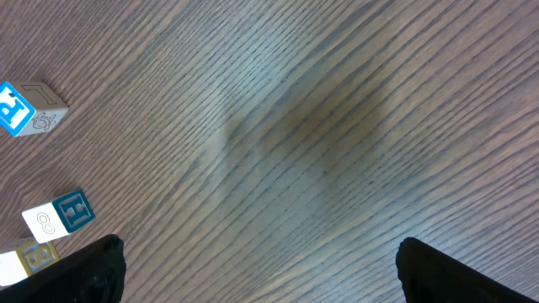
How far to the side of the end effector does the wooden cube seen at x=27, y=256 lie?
212 millimetres left.
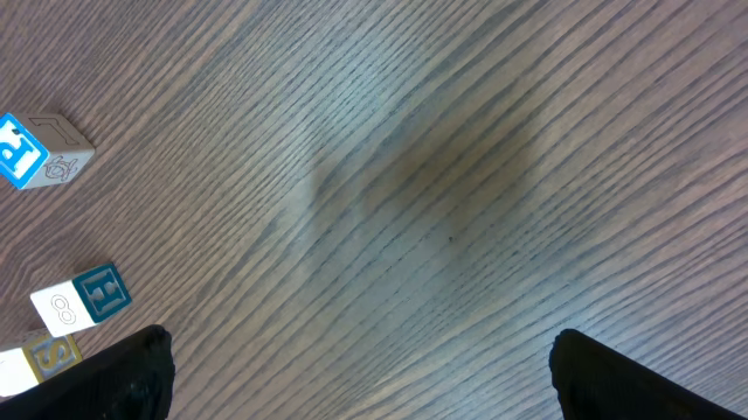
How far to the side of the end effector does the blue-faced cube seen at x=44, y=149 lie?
177 millimetres left.
